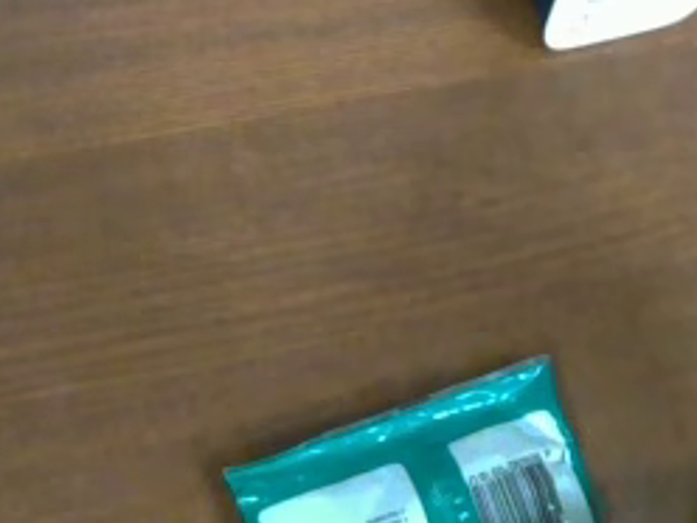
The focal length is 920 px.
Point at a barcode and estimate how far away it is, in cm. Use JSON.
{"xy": [512, 490], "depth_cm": 36.7}
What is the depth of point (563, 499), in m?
0.372
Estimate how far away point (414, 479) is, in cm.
35.9
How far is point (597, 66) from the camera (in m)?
0.448
